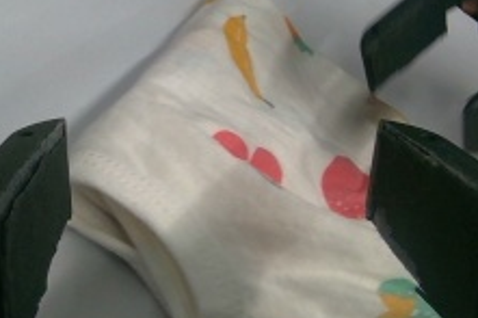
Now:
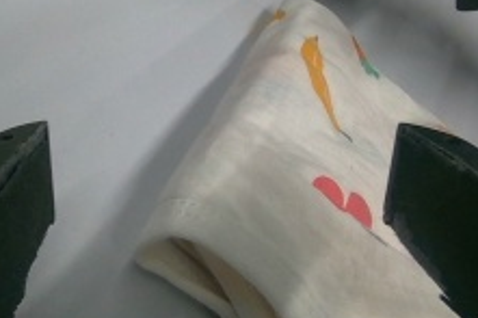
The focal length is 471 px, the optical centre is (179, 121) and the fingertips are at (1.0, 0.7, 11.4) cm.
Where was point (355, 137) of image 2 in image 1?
[278, 104]
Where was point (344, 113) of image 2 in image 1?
[268, 83]
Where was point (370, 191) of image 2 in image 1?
[284, 149]
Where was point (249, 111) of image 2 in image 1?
[157, 75]
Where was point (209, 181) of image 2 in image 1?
[109, 134]
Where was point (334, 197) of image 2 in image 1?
[235, 149]
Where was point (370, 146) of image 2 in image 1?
[294, 112]
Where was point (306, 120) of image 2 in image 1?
[219, 85]
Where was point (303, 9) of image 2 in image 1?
out of view
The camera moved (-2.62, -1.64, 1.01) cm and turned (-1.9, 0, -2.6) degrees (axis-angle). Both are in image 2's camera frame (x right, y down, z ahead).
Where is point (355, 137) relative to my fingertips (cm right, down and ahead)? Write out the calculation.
Same point in image 1: (278, 104)
Lens distortion: small
Corrected for the turn = (278, 104) rotated by (1.9, 0, 2.6) degrees = (279, 93)
Disparity in x = 279 - 355 = -76 px
Pixels from centre = 279 - 179 = 100 px
Depth = (focal length * move right - pixels from centre * move ahead) / disparity = (471 * (-2.62) - 100 * 1.01) / (-76) = (-1234.02 - 101) / (-76) = -1335.02 / (-76) = 17.6 cm
Right of the camera = (x - centre x) * depth / focal length = (355 - 179) * 17.6 / 471 = 6.6 cm
Down from the camera = (y - centre y) * depth / focal length = (137 - 121) * 17.6 / 471 = 0.6 cm
Offset = (right, down, depth) - fingertips = (6.6, 0.6, 17.6) - (1.0, 0.7, 11.4) = (5.6, -0.1, 6.2) cm
Would the fingertips close on that exact spot? no
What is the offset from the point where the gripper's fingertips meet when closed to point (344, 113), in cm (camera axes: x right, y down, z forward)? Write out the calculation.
Same point in image 1: (268, 83)
Lens distortion: small
Corrected for the turn = (268, 83) rotated by (1.9, 0, 2.6) degrees = (270, 71)
Disparity in x = 270 - 344 = -74 px
Pixels from centre = 270 - 179 = 91 px
Depth = (focal length * move right - pixels from centre * move ahead) / disparity = (471 * (-2.62) - 91 * 1.01) / (-74) = (-1234.02 - 91.91) / (-74) = -1325.93 / (-74) = 17.9 cm
Right of the camera = (x - centre x) * depth / focal length = (344 - 179) * 17.9 / 471 = 6.3 cm
Down from the camera = (y - centre y) * depth / focal length = (113 - 121) * 17.9 / 471 = -0.3 cm
Offset = (right, down, depth) - fingertips = (6.3, -0.3, 17.9) - (1.0, 0.7, 11.4) = (5.3, -1.0, 6.5) cm
Would the fingertips close on that exact spot? no
